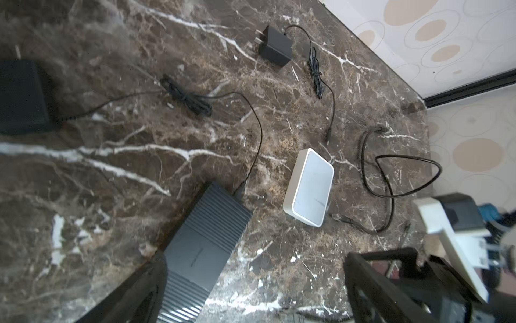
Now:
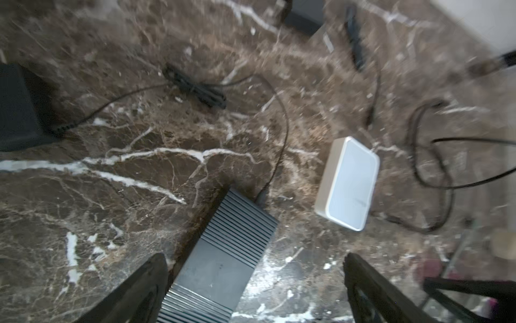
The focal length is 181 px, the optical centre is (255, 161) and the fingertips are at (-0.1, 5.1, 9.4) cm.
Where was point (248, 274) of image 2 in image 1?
[224, 262]
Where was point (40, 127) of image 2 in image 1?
[48, 115]
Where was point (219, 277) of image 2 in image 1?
[198, 260]
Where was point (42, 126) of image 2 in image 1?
[49, 114]
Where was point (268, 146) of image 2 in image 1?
[245, 151]
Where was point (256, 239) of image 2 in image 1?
[233, 229]
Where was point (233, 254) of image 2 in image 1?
[213, 240]
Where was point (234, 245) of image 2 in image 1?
[213, 232]
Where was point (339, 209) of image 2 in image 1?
[303, 208]
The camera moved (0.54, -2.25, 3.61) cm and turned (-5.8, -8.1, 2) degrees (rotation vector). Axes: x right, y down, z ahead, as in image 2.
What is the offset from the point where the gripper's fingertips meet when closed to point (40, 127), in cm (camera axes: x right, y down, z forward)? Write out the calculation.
In image 1: (48, 115)
Lens distortion: small
Corrected for the turn = (48, 115) rotated by (5.8, 8.1, -2) degrees = (93, 109)
Shift in x = 93 − 40 = 53 px
Pixels from centre = 93 − 255 = -162 px
Depth = (focal length × move right − pixels from centre × move ahead) ÷ shift = (181 × 0.54 − (-162) × 3.61) ÷ 53 = (97.74 − (-584.82)) ÷ 53 = 682.56 ÷ 53 = 12.9 cm
Right of the camera = (x − centre x) × depth ÷ focal length = (40 − 255) × 12.9 ÷ 181 = -15.3 cm
Down from the camera = (y − centre y) × depth ÷ focal length = (127 − 161) × 12.9 ÷ 181 = -2.4 cm
Offset = (right, down, depth) − fingertips = (-15.3, -2.4, 12.9) − (-0.1, 5.1, 9.4) = (-15.2, -7.5, 3.5) cm
Between the fingers? no
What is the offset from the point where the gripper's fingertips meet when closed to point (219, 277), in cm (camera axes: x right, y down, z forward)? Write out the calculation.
In image 1: (198, 260)
Lens distortion: small
Corrected for the turn = (198, 260) rotated by (5.8, 8.1, -2) degrees = (230, 236)
Shift in y = 236 − 277 = -41 px
Pixels from centre = 236 − 161 = 75 px
Depth = (focal length × move down − pixels from centre × move ahead) ÷ shift = (181 × (-2.25) − 75 × 3.61) ÷ (-41) = (-407.25 − 270.75) ÷ (-41) = -678 ÷ (-41) = 16.5 cm
Right of the camera ≈ -3.3 cm
Down from the camera ≈ 9.9 cm
Offset = (right, down, depth) − fingertips = (-3.3, 9.9, 16.5) − (-0.1, 5.1, 9.4) = (-3.2, 4.8, 7.1) cm
Between the fingers? no
